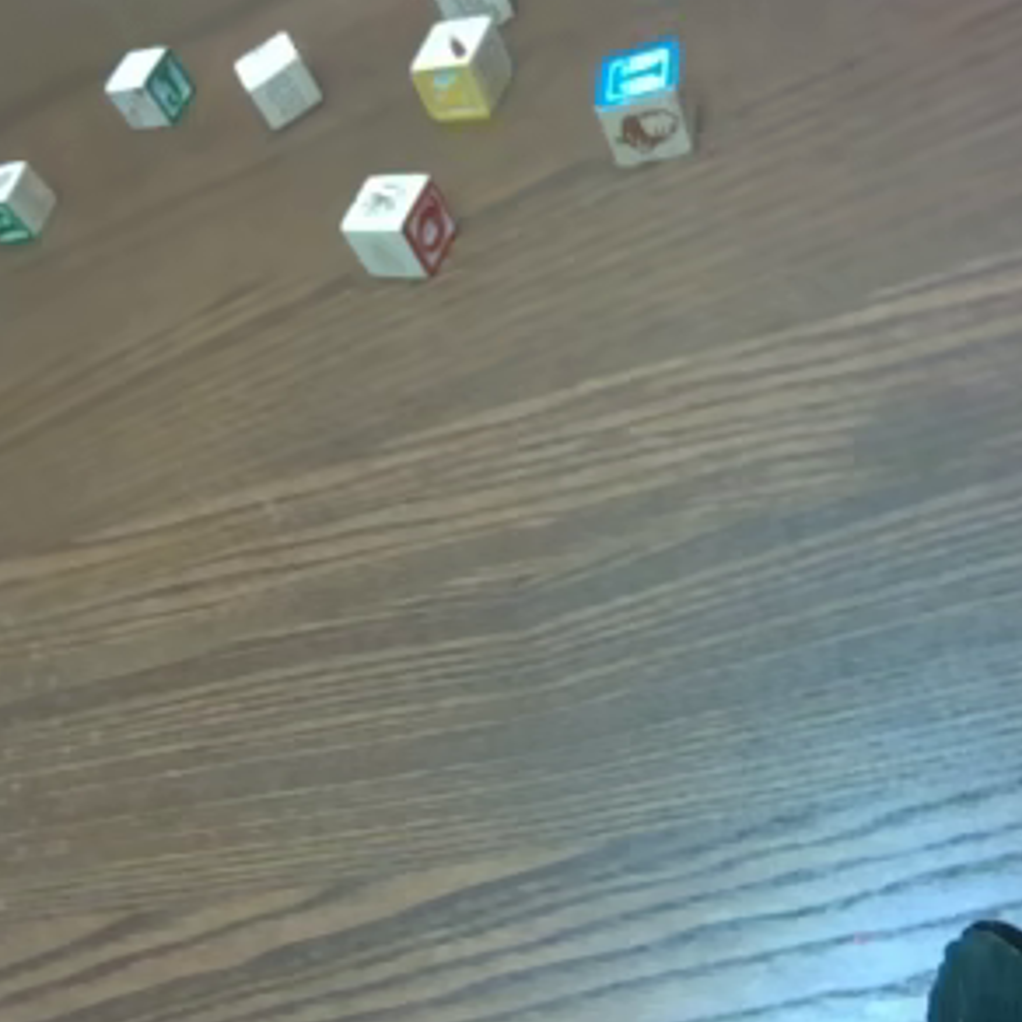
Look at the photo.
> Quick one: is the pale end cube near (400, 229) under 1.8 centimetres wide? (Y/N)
N
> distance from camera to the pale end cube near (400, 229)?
The estimated depth of the pale end cube near (400, 229) from the camera is 43.9 centimetres.
